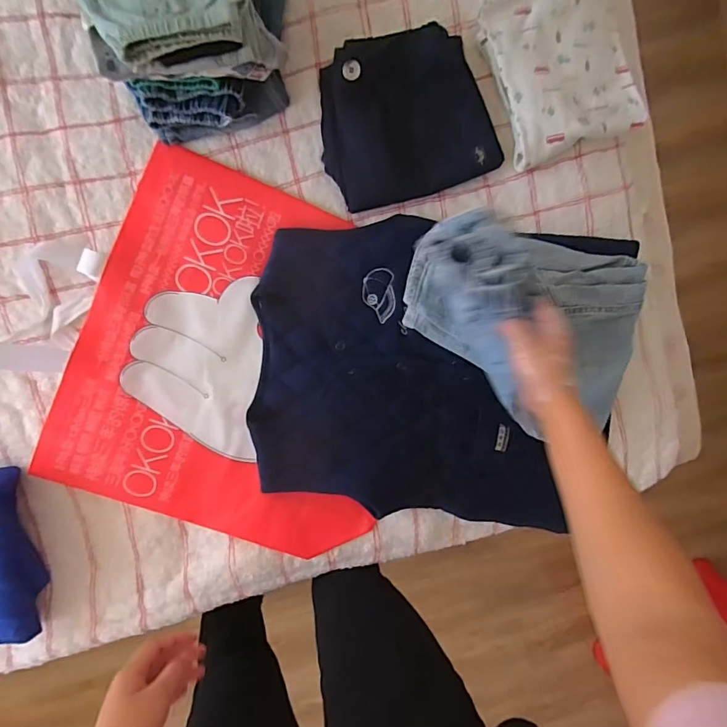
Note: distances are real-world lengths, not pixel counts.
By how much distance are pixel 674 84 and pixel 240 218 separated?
1.323 m

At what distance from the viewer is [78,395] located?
1.853 ft

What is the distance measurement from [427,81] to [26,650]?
89.6 centimetres

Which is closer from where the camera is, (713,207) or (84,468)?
(84,468)

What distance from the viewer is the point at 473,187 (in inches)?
24.17

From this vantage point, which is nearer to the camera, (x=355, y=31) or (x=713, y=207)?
(x=355, y=31)

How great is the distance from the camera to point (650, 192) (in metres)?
0.656

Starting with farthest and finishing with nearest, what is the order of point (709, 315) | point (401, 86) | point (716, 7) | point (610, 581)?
point (709, 315) → point (716, 7) → point (401, 86) → point (610, 581)

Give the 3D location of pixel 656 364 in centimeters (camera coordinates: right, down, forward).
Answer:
(42.9, 0.1, 66.6)

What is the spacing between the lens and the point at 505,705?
1.162 meters

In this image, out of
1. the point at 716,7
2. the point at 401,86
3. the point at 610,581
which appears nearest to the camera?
the point at 610,581

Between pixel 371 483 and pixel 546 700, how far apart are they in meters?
0.984

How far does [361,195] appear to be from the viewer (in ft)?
1.914

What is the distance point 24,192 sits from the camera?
55.8cm

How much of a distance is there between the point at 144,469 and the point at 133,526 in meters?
0.089

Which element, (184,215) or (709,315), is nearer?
(184,215)

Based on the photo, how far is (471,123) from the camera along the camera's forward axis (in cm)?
57.2

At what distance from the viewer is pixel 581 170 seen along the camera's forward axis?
60.7 centimetres

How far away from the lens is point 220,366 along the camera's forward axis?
0.598 metres

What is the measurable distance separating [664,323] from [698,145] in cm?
86.5

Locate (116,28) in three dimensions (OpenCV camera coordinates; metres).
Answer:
(-0.228, -0.311, 0.421)

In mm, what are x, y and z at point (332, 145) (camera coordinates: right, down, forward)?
(-38, -274, 571)

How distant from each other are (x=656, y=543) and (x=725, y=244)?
122.7cm
